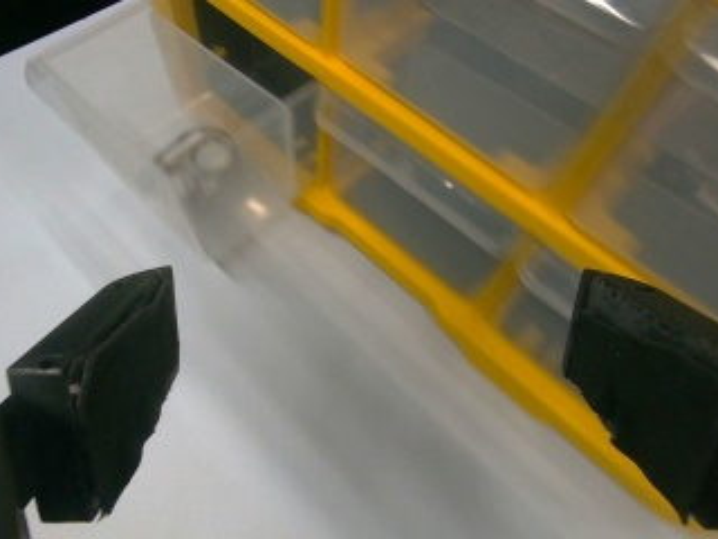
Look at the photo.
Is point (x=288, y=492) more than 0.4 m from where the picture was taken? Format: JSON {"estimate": false}
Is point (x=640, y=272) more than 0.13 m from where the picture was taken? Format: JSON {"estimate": true}
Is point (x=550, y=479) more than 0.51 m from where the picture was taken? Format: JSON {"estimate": false}
